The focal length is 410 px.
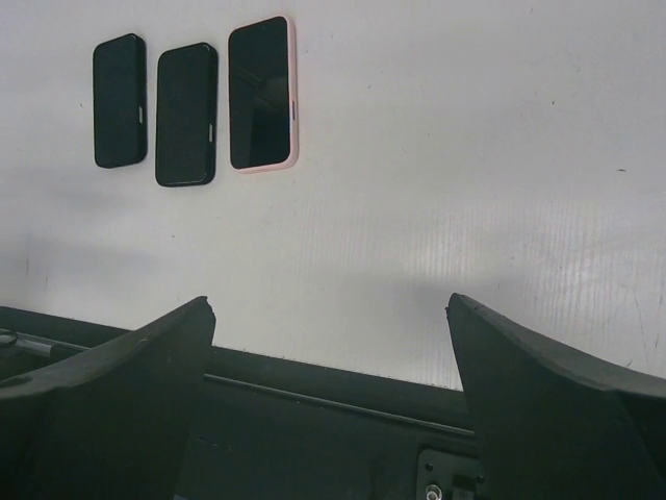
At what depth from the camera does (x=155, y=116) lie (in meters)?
0.460

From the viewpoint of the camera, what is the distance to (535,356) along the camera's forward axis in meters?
0.088

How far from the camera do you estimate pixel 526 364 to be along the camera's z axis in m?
0.089

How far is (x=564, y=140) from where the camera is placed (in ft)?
1.003

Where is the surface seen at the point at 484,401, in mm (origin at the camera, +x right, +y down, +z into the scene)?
(42, 41, 114)

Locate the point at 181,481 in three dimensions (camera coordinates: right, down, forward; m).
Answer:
(-0.163, 0.242, 0.430)

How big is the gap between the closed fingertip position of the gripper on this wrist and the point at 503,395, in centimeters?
6.7

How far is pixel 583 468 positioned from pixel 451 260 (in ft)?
0.894

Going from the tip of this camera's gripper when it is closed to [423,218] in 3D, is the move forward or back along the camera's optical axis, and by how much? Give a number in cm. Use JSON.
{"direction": "forward", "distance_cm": 19.6}

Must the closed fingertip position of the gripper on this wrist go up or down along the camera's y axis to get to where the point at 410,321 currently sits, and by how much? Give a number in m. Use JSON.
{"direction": "down", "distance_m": 0.039}

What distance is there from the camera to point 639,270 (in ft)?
0.938

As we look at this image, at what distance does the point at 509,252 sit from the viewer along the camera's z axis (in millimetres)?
318

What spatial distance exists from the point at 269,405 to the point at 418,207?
0.236 m

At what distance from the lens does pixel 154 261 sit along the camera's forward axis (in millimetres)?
456

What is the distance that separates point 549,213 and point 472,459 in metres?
0.204

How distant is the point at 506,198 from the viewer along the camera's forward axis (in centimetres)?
32.1

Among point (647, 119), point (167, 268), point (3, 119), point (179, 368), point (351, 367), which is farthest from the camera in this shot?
point (3, 119)

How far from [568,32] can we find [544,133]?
7.8cm

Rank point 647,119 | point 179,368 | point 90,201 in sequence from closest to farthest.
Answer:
point 179,368
point 647,119
point 90,201

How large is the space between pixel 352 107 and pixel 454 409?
0.910 ft

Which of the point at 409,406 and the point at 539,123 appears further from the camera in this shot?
the point at 409,406

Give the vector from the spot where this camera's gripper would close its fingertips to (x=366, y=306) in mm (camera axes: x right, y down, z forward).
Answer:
(30, 28, 212)

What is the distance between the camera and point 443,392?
13.22 inches

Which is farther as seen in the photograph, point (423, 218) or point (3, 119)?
point (3, 119)

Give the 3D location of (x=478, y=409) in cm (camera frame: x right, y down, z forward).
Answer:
(4.2, 4.5, 11.9)

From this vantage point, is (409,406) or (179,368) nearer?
(179,368)

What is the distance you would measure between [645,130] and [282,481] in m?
0.420
